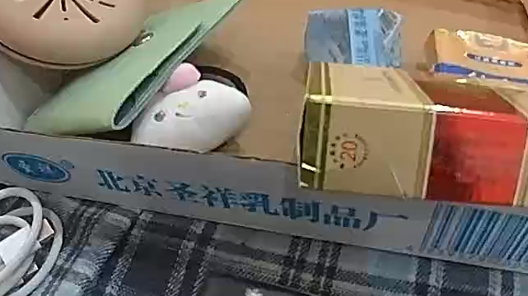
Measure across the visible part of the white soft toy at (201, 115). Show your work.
Real size ~ 3.4 cm
Endpoints: (151, 109), (247, 122)
Size in pixels = sqrt((247 - 151)**2 + (122 - 109)**2) = 97 px
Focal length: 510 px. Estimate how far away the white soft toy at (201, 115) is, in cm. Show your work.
Depth = focal length * real size / size in pixels = 510 * 3.4 / 97 = 17.9 cm
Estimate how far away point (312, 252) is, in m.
0.17
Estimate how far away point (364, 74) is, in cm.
13.4
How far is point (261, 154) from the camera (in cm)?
18.9
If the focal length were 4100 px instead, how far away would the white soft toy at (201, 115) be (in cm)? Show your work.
Depth = focal length * real size / size in pixels = 4100 * 3.4 / 97 = 143.7 cm
